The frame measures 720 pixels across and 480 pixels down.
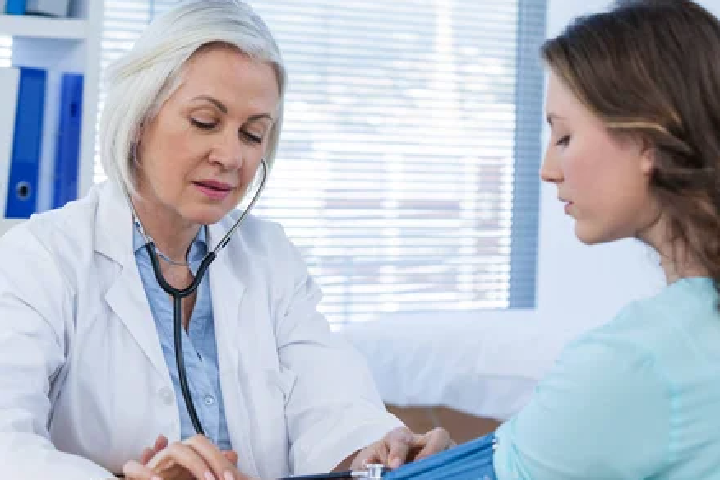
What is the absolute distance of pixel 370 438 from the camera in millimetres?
1684

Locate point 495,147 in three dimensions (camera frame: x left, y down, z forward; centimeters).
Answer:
(-54, -37, 489)

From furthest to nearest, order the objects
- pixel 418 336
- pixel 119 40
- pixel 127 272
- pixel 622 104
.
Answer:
pixel 119 40
pixel 418 336
pixel 127 272
pixel 622 104

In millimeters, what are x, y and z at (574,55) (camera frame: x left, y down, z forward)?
(-208, -180, 1192)

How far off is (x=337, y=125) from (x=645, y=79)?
11.3 feet

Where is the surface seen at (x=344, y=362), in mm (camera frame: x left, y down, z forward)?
(24, 187, 1857)

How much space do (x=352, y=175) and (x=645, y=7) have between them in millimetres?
3388

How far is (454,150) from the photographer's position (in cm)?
480

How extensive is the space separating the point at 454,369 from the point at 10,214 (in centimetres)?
147

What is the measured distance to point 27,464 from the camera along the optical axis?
4.30 feet

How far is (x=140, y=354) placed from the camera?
5.46 feet

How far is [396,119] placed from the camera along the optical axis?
4679 mm

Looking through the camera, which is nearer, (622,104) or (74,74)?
(622,104)

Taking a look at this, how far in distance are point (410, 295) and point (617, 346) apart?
11.8ft

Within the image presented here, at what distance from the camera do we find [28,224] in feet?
5.62

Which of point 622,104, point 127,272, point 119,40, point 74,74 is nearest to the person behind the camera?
point 622,104

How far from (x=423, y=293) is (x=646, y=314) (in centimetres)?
362

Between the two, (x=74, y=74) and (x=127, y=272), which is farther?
(x=74, y=74)

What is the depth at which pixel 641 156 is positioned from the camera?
3.81 ft

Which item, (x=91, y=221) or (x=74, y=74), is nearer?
(x=91, y=221)

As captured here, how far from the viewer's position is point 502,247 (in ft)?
16.1

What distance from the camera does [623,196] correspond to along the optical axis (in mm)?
1176

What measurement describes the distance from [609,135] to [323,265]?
335cm
